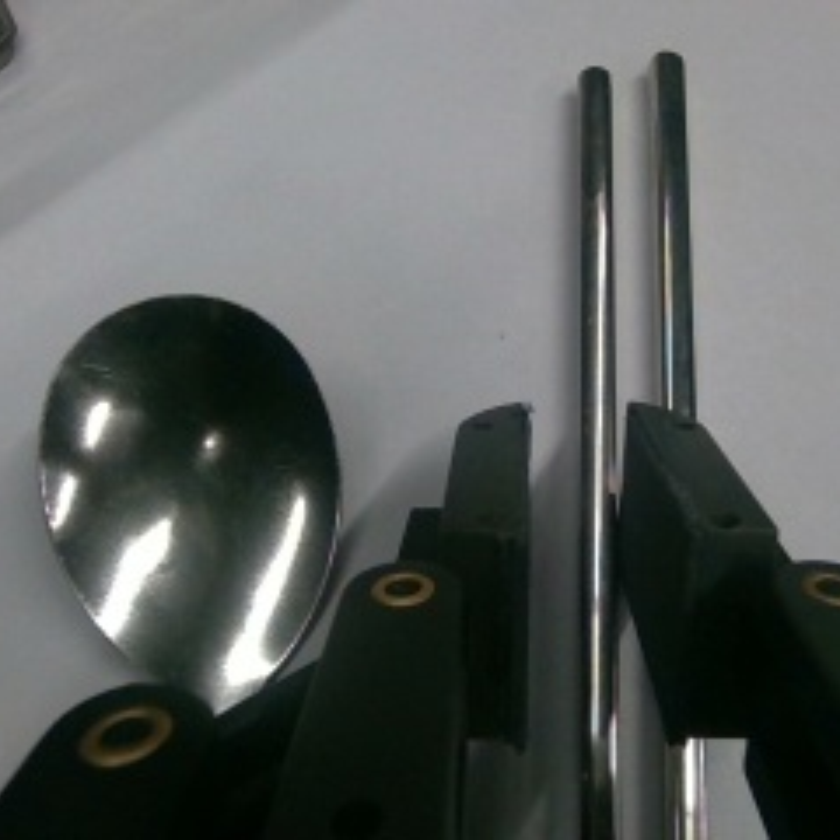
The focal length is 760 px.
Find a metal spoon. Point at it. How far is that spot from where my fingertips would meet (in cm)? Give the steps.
Where the fingertips would meet: at (572, 470), depth ≈ 11.4 cm
Metal spoon: at (190, 481), depth ≈ 9.7 cm
Ahead = object depth − fingertip depth = 9.7 − 11.4 = -1.7 cm
Right of the fingertips ≈ -5.0 cm
Down from the fingertips ≈ 0.0 cm
Straight-line distance = √(ahead² + right² + down²) = √((-1.7)² + (-5.0)² + 0.0²) = 5.3 cm
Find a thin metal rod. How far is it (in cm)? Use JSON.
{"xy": [596, 243], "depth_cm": 13.7}
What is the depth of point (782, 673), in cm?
6.5
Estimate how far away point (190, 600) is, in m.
0.10
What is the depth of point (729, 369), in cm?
13.2
